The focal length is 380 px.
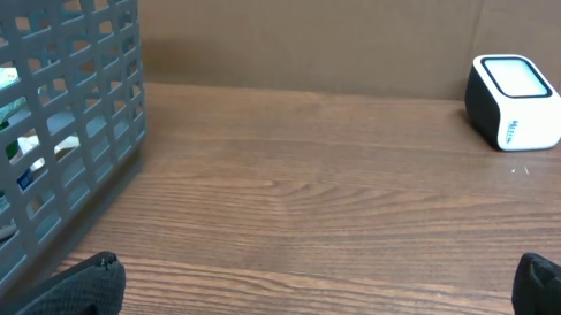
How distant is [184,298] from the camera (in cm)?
29.2

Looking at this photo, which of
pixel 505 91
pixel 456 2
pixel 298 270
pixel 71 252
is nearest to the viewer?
pixel 298 270

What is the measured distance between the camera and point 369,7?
549 mm

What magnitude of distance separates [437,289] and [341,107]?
341 millimetres

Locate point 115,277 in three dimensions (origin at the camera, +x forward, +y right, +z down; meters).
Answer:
(0.097, -0.040, 0.029)

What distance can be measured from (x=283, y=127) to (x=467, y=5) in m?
0.322

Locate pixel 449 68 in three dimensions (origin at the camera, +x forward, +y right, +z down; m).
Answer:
(0.565, 0.269, -0.141)

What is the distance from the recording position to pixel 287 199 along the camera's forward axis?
1.271 feet

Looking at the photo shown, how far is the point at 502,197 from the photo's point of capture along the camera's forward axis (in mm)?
375

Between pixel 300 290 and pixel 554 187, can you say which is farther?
pixel 554 187

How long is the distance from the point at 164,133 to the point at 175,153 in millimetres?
58

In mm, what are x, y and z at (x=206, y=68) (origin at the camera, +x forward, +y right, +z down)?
(665, -128, -157)

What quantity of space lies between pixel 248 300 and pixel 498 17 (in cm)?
51.5

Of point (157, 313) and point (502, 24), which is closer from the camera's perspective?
point (157, 313)

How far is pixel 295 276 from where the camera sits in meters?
0.304

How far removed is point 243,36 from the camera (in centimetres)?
62.0

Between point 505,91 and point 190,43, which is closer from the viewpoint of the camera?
point 505,91

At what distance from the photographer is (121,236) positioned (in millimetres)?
351

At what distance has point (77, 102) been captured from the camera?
11.65 inches

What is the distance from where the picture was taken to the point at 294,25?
59.1 cm

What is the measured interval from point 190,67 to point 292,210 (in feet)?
1.326

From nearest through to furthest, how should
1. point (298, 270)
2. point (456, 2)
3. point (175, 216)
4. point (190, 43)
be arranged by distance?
point (298, 270), point (175, 216), point (456, 2), point (190, 43)

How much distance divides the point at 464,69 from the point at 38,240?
22.64 inches
